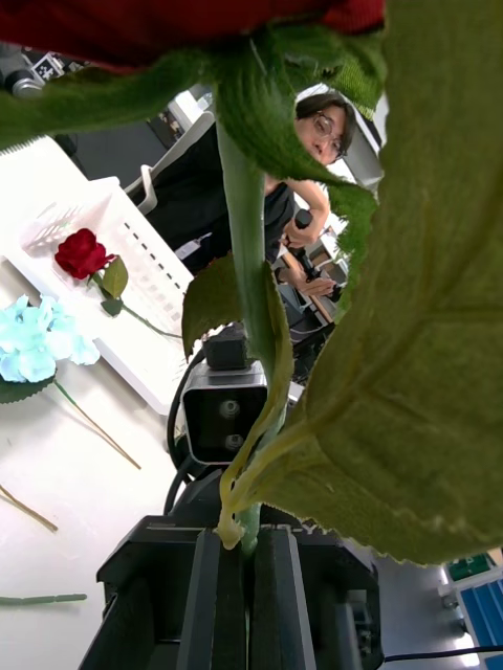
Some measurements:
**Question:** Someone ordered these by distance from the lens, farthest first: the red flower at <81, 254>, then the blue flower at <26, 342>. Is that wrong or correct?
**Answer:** correct

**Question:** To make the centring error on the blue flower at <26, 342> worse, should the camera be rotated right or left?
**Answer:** right

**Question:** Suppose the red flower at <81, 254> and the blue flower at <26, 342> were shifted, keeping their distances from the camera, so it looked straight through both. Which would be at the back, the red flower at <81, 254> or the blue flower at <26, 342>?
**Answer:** the red flower

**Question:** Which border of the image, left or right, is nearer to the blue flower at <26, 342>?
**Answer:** left

